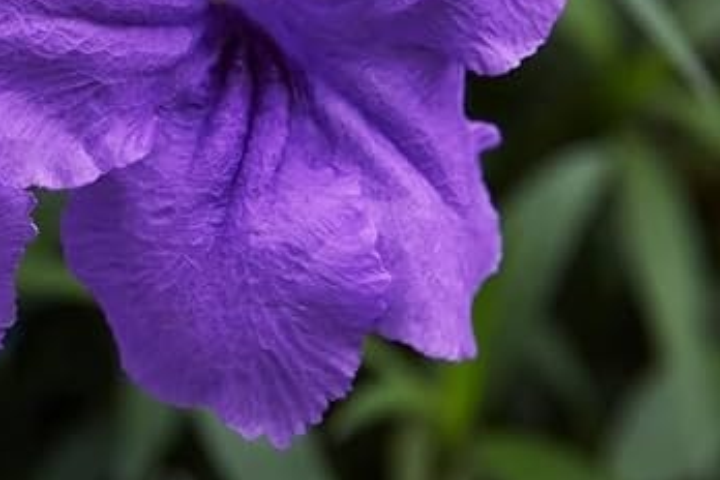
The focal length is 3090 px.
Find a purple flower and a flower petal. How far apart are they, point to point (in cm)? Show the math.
Purple flower: at (257, 32), depth ≈ 22.0 cm
Flower petal: at (232, 255), depth ≈ 20.7 cm
Difference across the image ≈ 1.6 cm
Depth difference = 22.0 - 20.7 = 1.3 cm
Total distance = √(difference across the image² + depth difference²) = √(1.6² + 1.3²) = 2.1 cm
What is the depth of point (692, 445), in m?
0.338
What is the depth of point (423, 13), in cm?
21.4
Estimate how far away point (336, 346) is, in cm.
20.7
